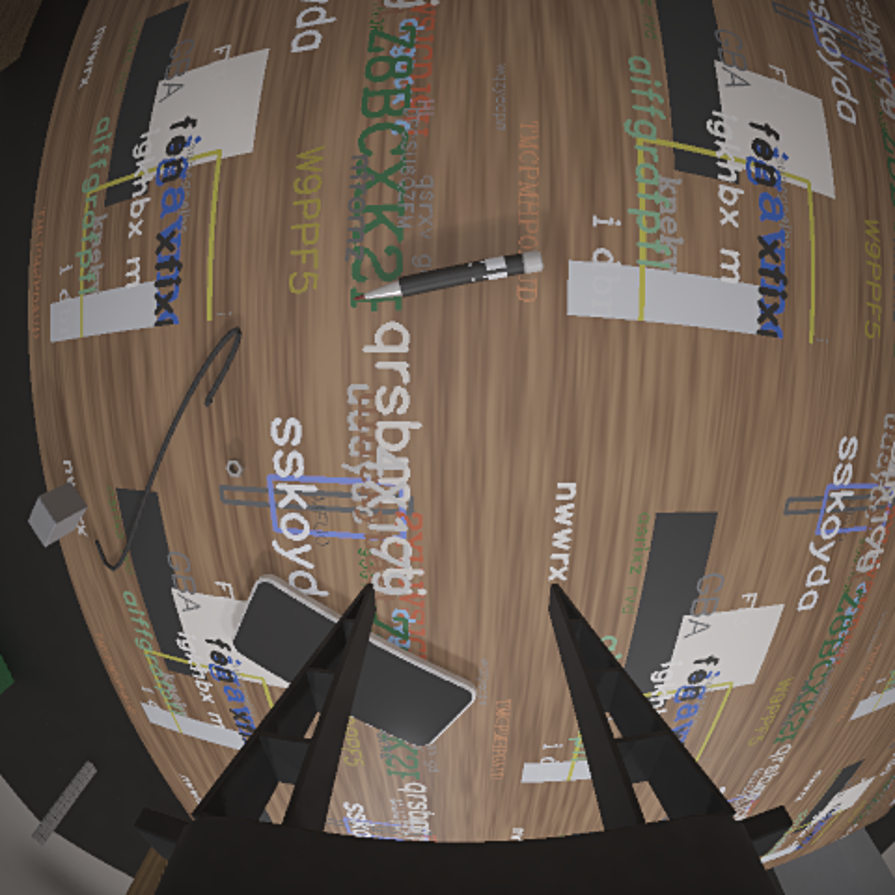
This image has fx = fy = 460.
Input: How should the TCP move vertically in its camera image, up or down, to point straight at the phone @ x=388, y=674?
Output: down
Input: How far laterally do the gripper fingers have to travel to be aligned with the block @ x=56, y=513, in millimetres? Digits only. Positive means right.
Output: -280
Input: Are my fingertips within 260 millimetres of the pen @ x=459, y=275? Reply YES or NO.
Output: YES
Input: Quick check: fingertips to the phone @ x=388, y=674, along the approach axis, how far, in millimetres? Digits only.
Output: 82
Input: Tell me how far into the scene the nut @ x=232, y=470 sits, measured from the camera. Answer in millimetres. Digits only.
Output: 237
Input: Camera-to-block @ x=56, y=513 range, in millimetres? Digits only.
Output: 221
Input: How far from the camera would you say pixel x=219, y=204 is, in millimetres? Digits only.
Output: 204
